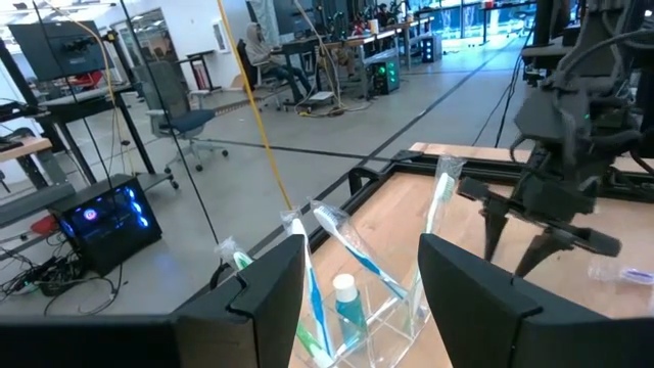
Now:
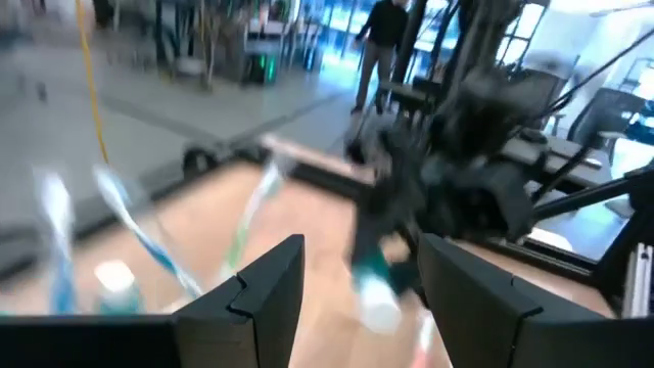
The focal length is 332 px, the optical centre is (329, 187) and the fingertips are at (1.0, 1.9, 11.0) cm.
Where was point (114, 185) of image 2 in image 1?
[323, 210]
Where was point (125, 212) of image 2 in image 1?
[335, 230]
